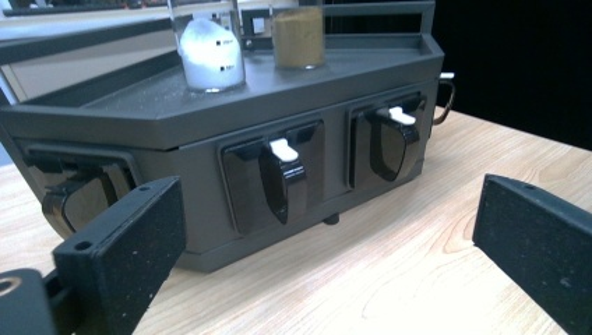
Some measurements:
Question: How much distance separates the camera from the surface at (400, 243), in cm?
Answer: About 26.2 centimeters.

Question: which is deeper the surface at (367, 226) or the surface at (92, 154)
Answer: It's the surface at (367, 226).

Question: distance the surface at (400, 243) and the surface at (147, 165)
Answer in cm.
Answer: 21.0 centimeters or so.

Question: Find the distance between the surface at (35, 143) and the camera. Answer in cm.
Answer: 21.9 centimeters, roughly.

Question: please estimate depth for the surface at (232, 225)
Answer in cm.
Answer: That's 24.0 centimeters.

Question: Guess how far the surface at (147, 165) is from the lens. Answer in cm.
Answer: Its depth is about 19.9 centimeters.

